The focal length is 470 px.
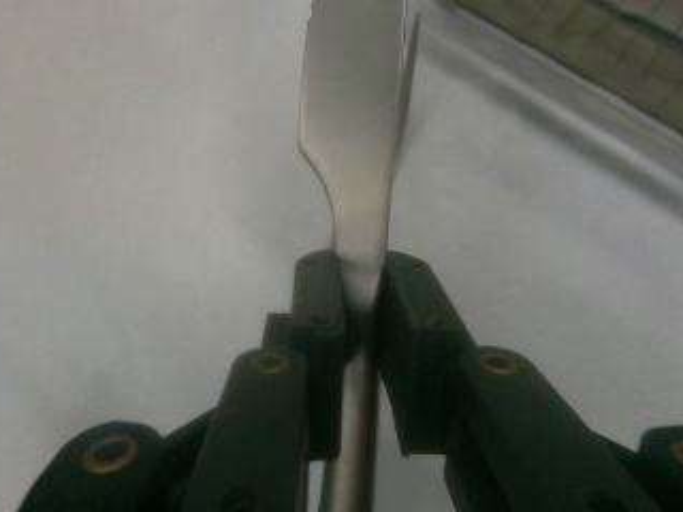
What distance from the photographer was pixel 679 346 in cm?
14.7

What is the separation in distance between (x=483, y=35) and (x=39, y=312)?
0.612 feet

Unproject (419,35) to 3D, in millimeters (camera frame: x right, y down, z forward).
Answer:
(28, -80, 170)

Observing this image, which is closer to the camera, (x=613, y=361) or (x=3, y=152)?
(x=613, y=361)

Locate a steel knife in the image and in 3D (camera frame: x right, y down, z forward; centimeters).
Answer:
[357,129], at (0.3, -2.5, 9.3)

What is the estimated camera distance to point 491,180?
0.16 metres

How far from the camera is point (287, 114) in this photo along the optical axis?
16.6 cm

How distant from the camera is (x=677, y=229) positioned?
6.04 inches

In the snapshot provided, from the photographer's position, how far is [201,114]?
6.63 inches

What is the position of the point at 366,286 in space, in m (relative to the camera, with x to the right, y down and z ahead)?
(0.005, 0.006, 0.088)

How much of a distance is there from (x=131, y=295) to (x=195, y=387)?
0.129 feet

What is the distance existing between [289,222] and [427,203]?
4.8 cm

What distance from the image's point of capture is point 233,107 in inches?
6.62

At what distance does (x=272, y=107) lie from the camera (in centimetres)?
16.7

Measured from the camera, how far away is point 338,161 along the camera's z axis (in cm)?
9.3

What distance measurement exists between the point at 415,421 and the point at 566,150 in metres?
0.12
